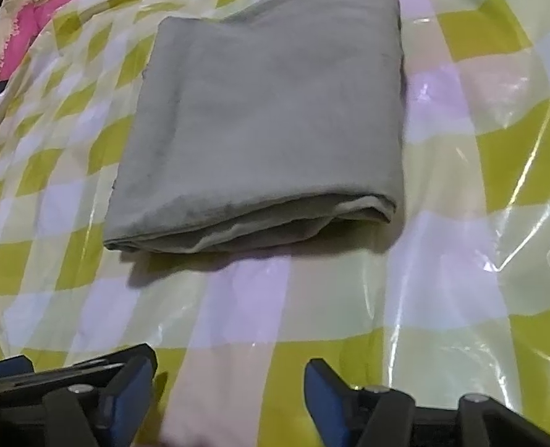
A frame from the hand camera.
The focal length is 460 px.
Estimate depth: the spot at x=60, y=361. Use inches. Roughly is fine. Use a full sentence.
From where the picture was taken, the spot at x=60, y=361 is about 11 inches away.

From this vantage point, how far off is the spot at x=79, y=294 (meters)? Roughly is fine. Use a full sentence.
The camera is separated from the spot at x=79, y=294 by 0.32 meters.

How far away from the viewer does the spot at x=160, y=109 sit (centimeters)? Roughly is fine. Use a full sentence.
The estimated depth of the spot at x=160, y=109 from the camera is 31 centimeters.

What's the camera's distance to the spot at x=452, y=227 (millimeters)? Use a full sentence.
Along the camera's viewing axis, the spot at x=452, y=227 is 208 millimeters out.

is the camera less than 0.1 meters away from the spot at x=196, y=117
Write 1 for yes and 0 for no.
0

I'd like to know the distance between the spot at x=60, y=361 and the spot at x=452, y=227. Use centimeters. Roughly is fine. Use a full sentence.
The actual distance between the spot at x=60, y=361 and the spot at x=452, y=227 is close to 26 centimeters.

